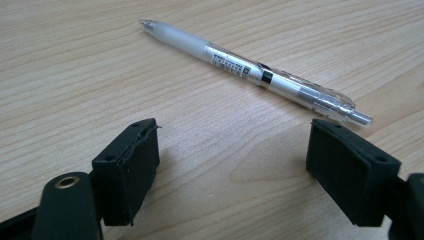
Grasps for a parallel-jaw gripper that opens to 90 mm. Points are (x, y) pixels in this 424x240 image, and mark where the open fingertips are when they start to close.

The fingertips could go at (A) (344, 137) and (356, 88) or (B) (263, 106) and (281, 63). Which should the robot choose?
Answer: B

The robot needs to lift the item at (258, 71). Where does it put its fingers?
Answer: [[226, 89], [250, 51]]

